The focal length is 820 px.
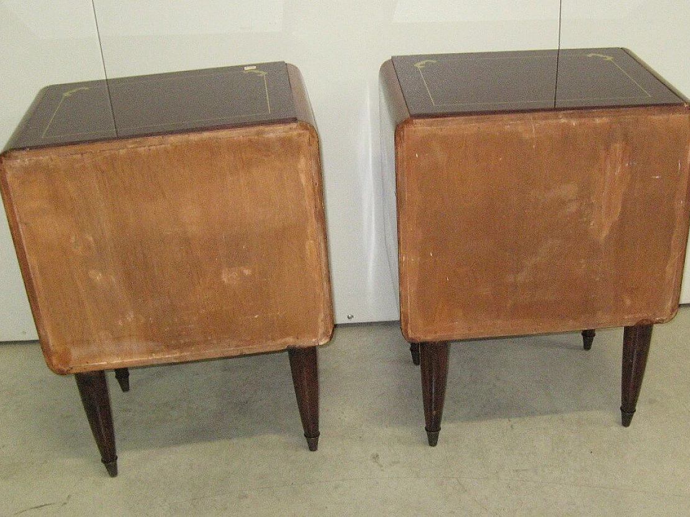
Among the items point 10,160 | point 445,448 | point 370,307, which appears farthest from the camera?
point 370,307

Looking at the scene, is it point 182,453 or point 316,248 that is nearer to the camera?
point 316,248

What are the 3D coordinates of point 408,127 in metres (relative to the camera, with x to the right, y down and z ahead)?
(0.10, -0.21, 1.30)

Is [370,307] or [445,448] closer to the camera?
[445,448]

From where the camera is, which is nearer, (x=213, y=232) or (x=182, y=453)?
(x=213, y=232)

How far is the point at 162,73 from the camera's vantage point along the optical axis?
1.66 m

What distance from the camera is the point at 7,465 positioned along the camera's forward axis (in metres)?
1.67

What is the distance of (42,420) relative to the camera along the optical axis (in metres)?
1.80

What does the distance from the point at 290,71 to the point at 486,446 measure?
845 millimetres

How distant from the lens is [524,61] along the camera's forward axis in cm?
160

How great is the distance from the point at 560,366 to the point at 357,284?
525 millimetres

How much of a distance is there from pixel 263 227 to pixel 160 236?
0.56 ft

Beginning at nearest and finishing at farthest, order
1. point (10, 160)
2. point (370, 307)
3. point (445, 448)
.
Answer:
point (10, 160) < point (445, 448) < point (370, 307)

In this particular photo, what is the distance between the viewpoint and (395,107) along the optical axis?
140 cm

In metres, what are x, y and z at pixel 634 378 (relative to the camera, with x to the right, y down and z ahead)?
(0.57, 0.24, 1.60)

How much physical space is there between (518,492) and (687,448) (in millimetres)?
360

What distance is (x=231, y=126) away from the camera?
1312 mm

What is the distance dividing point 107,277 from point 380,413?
67cm

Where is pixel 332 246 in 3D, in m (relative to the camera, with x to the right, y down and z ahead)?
(-0.03, -0.03, 1.98)

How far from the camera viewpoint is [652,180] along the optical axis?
135 centimetres

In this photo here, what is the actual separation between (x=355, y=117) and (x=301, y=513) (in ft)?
2.82

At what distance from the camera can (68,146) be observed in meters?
1.29

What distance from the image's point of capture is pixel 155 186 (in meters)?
1.32
